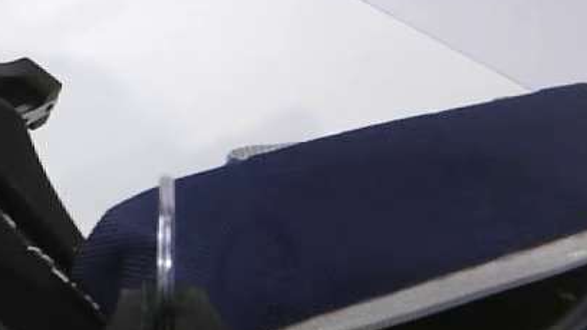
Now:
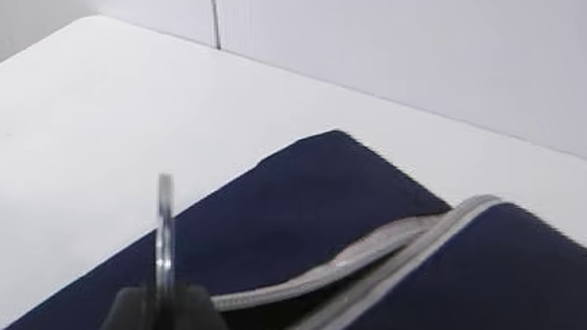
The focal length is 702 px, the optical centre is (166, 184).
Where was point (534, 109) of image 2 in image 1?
out of view
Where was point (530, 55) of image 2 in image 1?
out of view
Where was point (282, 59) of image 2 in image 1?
[397, 8]
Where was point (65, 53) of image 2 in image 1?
out of view
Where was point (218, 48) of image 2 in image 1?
out of view
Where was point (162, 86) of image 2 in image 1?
[268, 10]
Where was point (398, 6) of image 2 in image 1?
out of view
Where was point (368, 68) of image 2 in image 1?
[488, 35]
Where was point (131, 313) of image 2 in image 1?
on the gripper
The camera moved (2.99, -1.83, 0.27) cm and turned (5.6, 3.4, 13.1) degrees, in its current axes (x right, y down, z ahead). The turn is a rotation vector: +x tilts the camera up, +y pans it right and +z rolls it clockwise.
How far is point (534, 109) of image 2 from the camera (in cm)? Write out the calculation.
Match in image 1: out of view, so can't triangulate
Estimated depth ≈ 55.0 cm
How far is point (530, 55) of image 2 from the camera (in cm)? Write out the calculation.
Match in image 1: out of view, so can't triangulate
Estimated depth ≈ 52.9 cm
